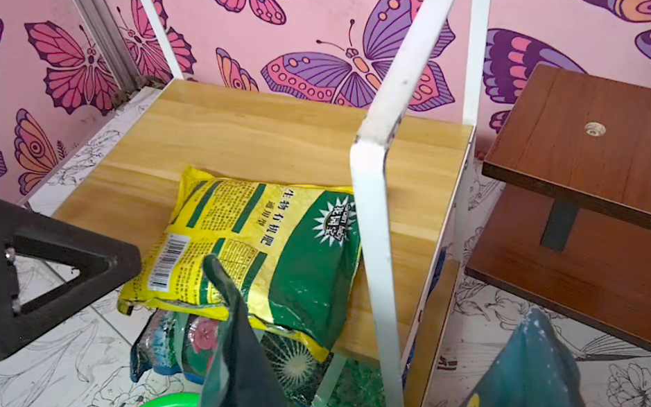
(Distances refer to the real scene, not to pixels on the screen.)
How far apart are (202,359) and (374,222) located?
296 mm

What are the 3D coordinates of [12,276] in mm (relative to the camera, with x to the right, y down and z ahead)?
(-135, 30, 209)

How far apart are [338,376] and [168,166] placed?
213mm

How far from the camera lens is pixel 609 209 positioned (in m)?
0.36

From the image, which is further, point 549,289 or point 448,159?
point 549,289

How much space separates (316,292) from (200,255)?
8.7 centimetres

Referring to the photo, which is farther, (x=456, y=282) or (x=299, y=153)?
(x=456, y=282)

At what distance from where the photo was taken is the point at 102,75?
2.881 feet

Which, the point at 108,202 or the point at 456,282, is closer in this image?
the point at 108,202

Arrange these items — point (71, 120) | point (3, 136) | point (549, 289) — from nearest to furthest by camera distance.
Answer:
1. point (549, 289)
2. point (3, 136)
3. point (71, 120)

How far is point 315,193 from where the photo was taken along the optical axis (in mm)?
306

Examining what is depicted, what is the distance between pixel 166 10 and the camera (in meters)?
0.78

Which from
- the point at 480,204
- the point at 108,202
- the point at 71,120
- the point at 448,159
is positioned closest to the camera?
the point at 448,159

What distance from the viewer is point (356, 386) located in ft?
1.23

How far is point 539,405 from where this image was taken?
0.454 ft

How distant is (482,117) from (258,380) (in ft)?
1.81

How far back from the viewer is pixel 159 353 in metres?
0.42

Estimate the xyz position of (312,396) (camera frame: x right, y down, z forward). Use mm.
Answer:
(-10, 145, 365)

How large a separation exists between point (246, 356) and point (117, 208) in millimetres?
254

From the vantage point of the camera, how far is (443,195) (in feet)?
1.07

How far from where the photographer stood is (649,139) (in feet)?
1.28

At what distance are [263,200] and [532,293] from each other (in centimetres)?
32.3

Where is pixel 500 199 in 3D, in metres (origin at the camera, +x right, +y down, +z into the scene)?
(0.217, -0.003, 0.567)
